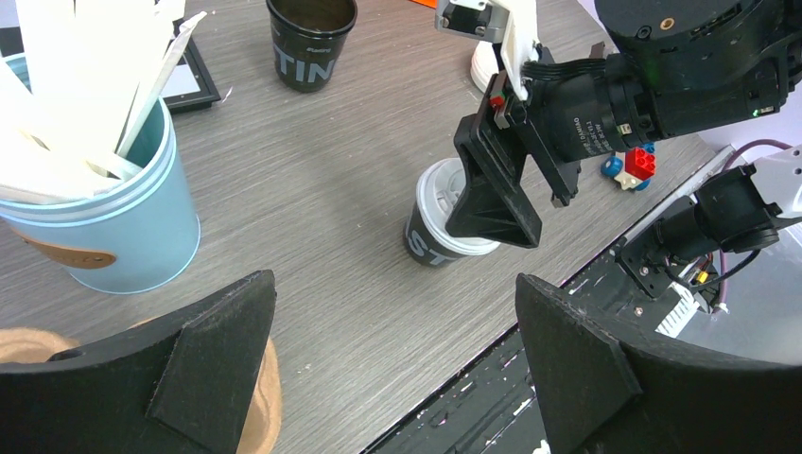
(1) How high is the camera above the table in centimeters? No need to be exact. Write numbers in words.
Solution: Thirty-eight centimetres.
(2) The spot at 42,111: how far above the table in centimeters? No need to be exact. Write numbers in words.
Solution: Fifteen centimetres.
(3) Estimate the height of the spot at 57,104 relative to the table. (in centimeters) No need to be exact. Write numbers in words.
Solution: Fourteen centimetres.
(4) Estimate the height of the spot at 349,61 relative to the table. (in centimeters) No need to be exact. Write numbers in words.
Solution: Zero centimetres.
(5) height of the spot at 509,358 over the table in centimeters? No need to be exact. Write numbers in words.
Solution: Zero centimetres.
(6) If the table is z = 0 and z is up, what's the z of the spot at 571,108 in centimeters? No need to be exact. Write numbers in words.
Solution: Twenty-four centimetres.
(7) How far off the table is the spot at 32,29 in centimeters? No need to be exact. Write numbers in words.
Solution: Eighteen centimetres.
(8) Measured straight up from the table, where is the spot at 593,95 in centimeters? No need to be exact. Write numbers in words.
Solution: Twenty-five centimetres.
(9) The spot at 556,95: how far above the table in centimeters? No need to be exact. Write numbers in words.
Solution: Twenty-three centimetres.
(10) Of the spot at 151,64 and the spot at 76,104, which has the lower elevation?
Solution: The spot at 76,104.
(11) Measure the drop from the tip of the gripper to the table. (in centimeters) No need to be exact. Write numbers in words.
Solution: Twenty-four centimetres.
